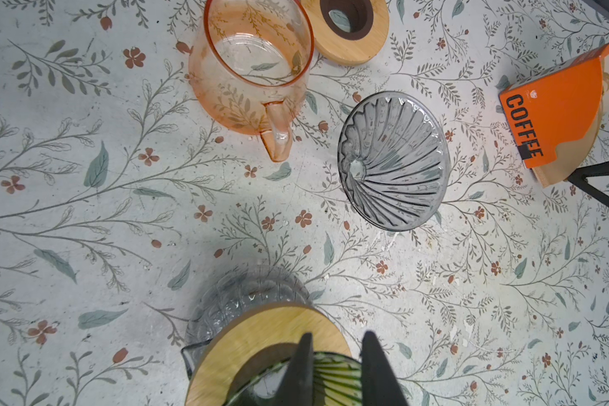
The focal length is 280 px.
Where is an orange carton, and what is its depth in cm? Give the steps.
Position in the image: (555, 107)
Endpoints: (554, 66), (591, 147)
Apparent span = sqrt((591 - 554)^2 + (147 - 66)^2) = 89 px
Actual span ≈ 10.2 cm
Depth = focal length * actual span / apparent span = 280 * 10.2 / 89 = 32.1 cm
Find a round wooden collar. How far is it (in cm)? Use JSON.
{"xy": [262, 335], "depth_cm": 16.5}
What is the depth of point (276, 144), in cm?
21.1
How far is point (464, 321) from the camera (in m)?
0.360
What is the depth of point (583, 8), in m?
0.500
